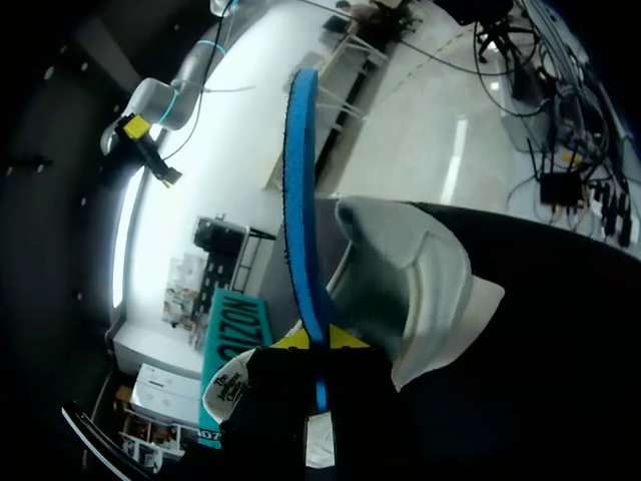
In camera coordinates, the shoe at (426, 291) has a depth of 4.3in.
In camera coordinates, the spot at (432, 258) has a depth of 4.4in.
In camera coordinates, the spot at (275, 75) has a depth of 94.0in.
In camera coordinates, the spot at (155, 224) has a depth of 91.9in.
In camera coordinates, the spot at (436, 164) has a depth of 45.4in.
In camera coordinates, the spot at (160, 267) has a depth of 97.1in.
